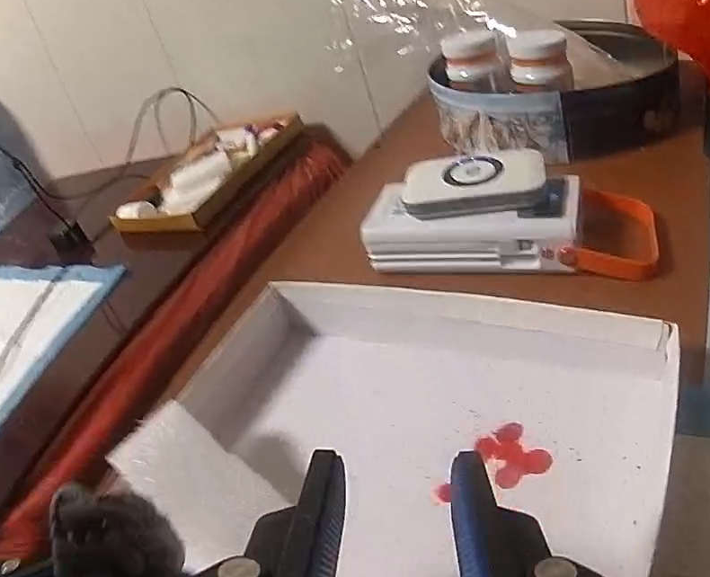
(1) How far from the camera would you say the point at x=226, y=114 is? Use a full sentence.
Solution: The point at x=226, y=114 sits 967mm from the camera.
(2) How far from the camera would you say the point at x=451, y=48 is? Use a full sentence.
Solution: The point at x=451, y=48 sits 477mm from the camera.
(3) How far from the camera would you say the point at x=687, y=497 is? Use a full sentence.
Solution: The point at x=687, y=497 sits 205mm from the camera.
